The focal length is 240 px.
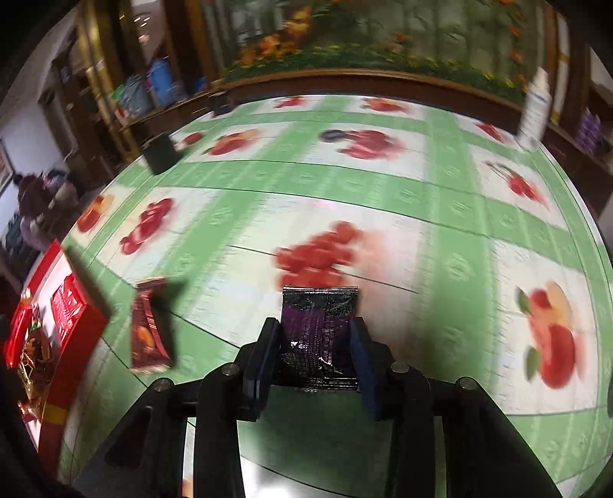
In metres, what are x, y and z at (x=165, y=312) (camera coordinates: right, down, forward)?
(-0.107, 0.035, 0.145)

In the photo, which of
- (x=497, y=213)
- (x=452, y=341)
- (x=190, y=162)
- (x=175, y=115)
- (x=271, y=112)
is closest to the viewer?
(x=452, y=341)

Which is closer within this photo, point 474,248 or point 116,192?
point 474,248

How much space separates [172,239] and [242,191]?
0.083 m

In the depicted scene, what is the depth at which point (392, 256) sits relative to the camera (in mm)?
152

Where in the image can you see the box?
[76, 317]

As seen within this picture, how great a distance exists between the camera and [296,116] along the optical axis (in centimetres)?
34.2

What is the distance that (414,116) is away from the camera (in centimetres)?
31.3

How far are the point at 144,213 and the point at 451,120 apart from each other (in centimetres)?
49.6

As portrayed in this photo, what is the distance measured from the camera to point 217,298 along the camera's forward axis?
0.485 ft

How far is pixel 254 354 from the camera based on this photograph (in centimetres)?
8.7

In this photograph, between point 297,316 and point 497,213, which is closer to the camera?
point 297,316

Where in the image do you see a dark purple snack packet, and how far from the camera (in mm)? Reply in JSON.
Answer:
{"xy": [318, 329], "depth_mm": 116}

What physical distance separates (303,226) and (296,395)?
0.390 ft

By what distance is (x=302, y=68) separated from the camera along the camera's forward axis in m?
0.866

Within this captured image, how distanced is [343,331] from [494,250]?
5.43 inches

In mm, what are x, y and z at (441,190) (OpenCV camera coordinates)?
(120, -69, 189)

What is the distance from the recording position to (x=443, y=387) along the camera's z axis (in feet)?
0.218

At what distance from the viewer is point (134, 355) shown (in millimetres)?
118
